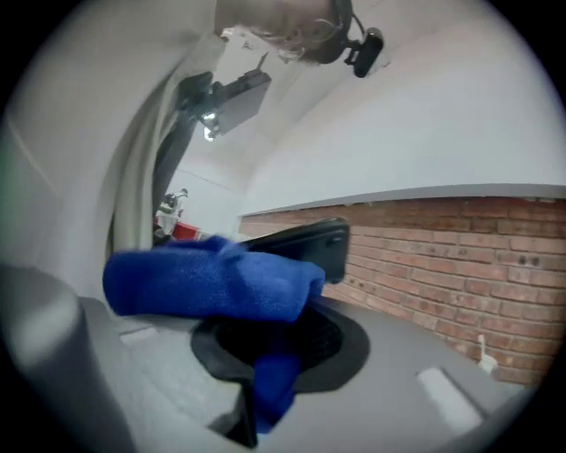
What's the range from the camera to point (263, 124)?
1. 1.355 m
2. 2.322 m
2. 2.322 m
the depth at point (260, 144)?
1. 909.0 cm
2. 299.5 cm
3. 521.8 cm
2. 299.5 cm
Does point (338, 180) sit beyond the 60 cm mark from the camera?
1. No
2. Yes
2. Yes
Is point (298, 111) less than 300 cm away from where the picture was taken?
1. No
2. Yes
2. Yes
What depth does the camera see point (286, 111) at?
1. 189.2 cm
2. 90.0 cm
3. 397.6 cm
1. 189.2 cm
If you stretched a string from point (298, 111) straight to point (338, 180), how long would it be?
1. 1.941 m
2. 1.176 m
1. 1.941 m
